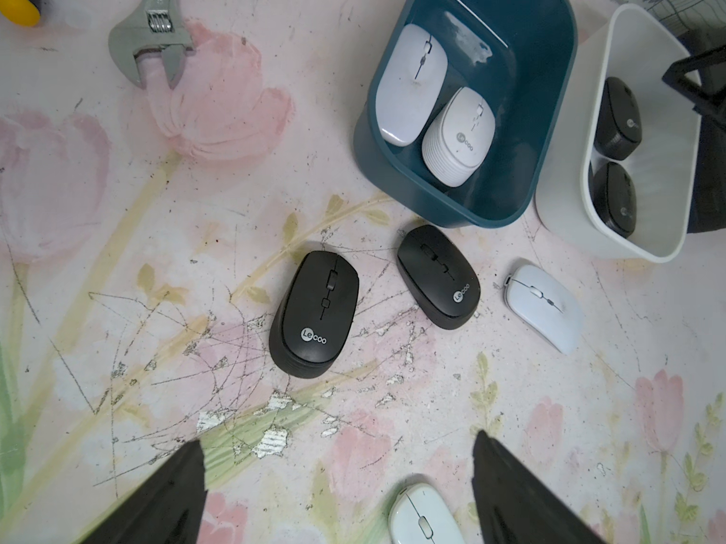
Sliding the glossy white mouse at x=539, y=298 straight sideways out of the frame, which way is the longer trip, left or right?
left

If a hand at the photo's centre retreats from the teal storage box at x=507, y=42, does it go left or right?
left

